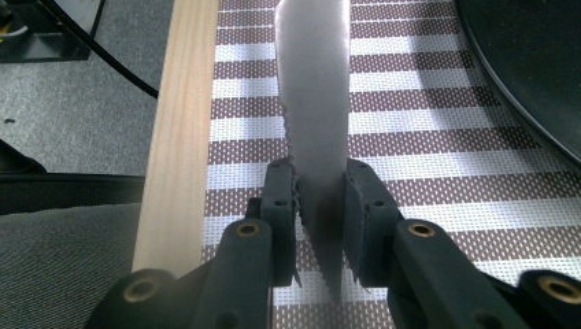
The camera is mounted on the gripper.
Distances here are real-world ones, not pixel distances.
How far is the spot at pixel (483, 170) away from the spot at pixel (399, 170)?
~0.035m
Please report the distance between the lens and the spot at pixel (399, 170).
Its depth is about 0.126m.
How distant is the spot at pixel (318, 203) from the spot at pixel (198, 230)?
I get 0.058m.
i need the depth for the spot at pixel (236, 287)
Roughly 0.051m.
